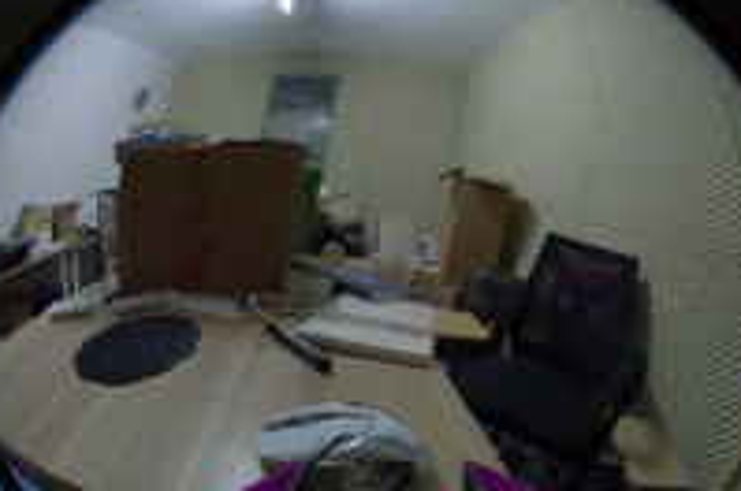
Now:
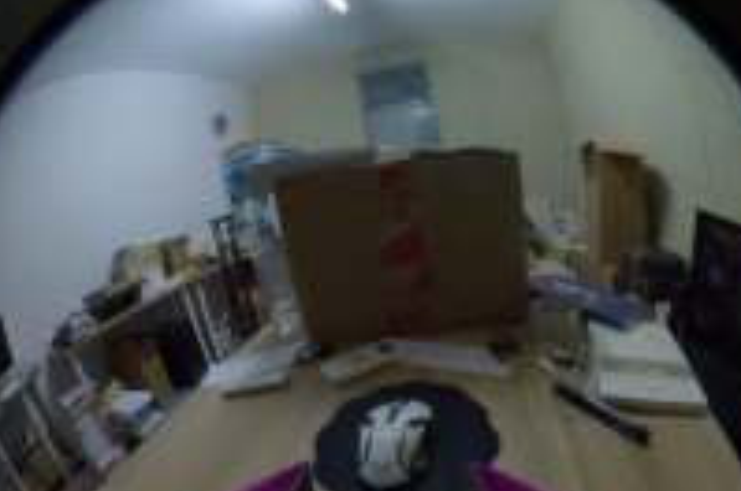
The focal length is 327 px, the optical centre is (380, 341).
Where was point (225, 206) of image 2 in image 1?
[117, 181]
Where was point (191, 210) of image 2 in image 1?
[91, 179]
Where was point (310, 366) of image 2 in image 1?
[111, 303]
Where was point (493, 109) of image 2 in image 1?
[387, 131]
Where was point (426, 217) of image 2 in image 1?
[215, 192]
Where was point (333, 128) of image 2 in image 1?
[233, 123]
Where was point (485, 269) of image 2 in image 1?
[255, 240]
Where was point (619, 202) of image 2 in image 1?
[476, 228]
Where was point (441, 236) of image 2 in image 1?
[223, 208]
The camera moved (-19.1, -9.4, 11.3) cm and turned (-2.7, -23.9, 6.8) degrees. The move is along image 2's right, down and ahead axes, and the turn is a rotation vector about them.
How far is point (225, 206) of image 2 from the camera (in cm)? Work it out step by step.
Match in image 1: (117, 181)
Lens distortion: too large to triangulate
Depth by eye ≈ 314.9 cm
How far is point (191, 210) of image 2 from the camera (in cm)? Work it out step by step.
Match in image 1: (91, 179)
Lens distortion: too large to triangulate
Depth by eye ≈ 265.0 cm
